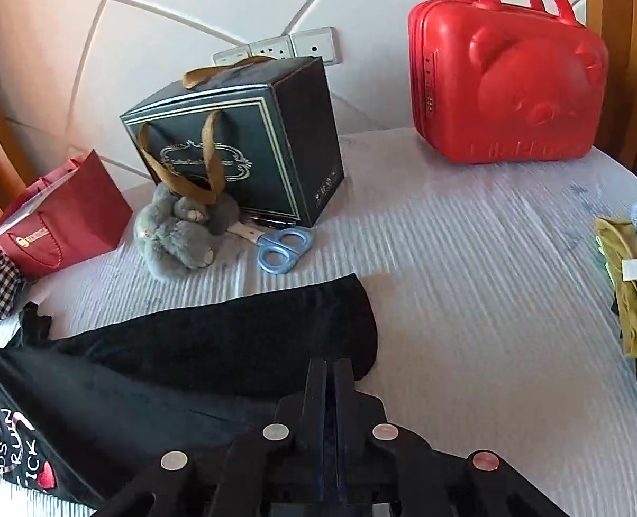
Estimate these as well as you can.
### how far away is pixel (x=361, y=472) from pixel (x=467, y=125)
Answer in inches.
15.4 in.

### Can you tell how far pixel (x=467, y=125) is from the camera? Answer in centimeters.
34.3 cm.

